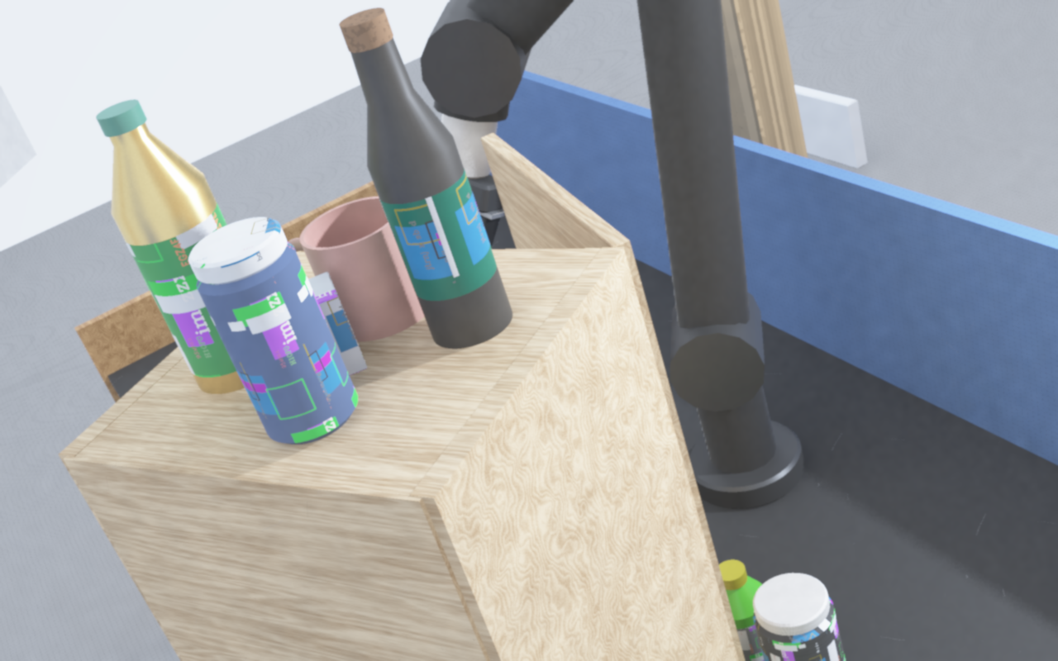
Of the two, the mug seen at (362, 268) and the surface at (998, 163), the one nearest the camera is the mug seen at (362, 268).
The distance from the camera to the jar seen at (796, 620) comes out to 1.16m.
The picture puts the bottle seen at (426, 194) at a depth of 0.81m.
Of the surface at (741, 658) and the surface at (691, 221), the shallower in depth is the surface at (741, 658).
